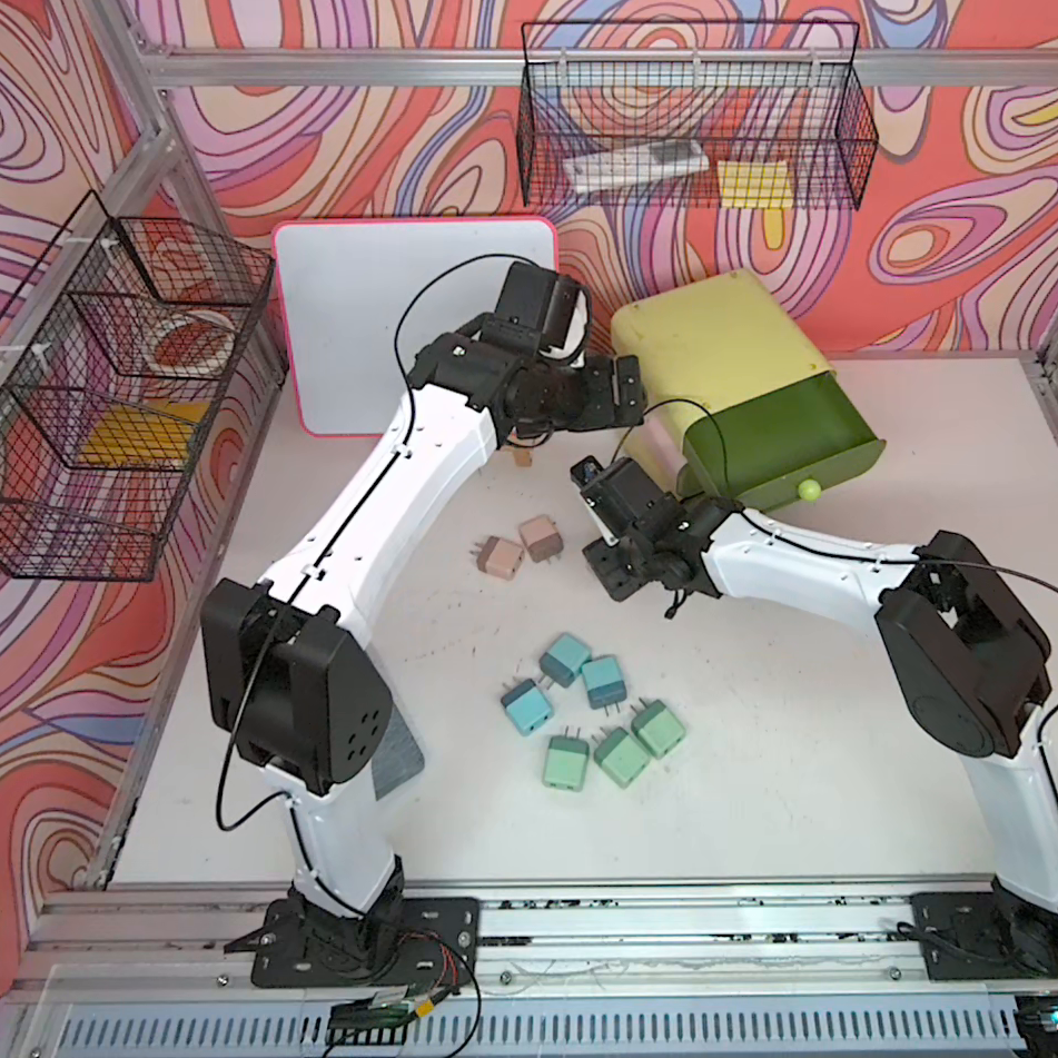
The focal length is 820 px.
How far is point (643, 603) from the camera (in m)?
0.98
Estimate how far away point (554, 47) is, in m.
0.91
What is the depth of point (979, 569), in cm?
55.7
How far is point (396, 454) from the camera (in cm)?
53.5
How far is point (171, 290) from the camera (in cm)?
99.9
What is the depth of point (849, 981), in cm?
73.8
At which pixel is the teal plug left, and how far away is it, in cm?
(524, 701), 87.6 cm
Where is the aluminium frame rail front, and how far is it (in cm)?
(165, 938), 76.5 cm
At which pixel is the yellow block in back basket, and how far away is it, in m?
(773, 178), 0.919 m
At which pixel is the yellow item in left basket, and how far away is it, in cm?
(119, 435), 72.7 cm
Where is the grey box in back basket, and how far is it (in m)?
(660, 158), 0.899 m
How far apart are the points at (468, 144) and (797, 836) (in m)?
0.86
